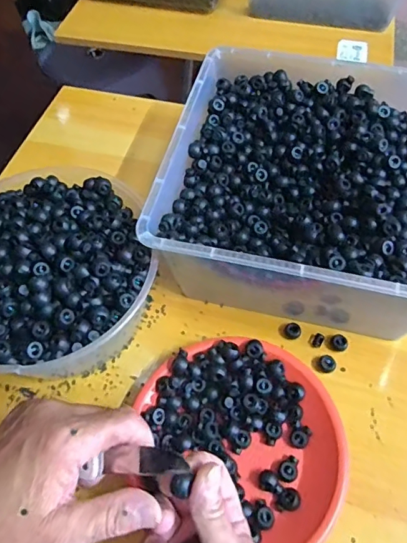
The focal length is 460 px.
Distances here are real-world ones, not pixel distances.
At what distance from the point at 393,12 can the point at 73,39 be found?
56.3cm

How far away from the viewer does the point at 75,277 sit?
44.2 centimetres

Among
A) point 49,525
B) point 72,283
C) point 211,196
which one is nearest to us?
point 49,525

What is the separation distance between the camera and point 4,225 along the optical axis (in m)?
0.458

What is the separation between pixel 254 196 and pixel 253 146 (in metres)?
0.067

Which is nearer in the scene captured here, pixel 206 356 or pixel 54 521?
pixel 54 521

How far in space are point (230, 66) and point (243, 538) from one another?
479 mm

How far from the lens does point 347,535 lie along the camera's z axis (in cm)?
42.2

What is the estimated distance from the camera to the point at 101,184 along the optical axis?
492mm

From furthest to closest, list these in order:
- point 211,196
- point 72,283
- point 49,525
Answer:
point 211,196, point 72,283, point 49,525

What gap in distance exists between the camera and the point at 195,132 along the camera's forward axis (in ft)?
1.681

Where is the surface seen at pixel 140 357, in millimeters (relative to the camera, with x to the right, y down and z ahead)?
(-67, 90, 506)

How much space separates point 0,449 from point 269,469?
0.801ft

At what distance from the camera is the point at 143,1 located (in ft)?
2.660

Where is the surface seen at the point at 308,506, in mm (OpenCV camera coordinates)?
(91, 200, 421)

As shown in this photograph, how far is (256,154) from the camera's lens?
1.706 ft

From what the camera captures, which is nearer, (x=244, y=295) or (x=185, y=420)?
(x=185, y=420)

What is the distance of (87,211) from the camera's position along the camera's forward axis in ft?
1.577

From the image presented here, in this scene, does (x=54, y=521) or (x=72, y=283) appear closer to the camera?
(x=54, y=521)

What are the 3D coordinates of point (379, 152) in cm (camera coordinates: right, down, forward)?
(18.9, -12.8, 48.5)

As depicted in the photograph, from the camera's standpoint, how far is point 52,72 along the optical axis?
1048 mm

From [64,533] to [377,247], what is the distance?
329 millimetres

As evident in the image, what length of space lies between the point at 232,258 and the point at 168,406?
0.165 m
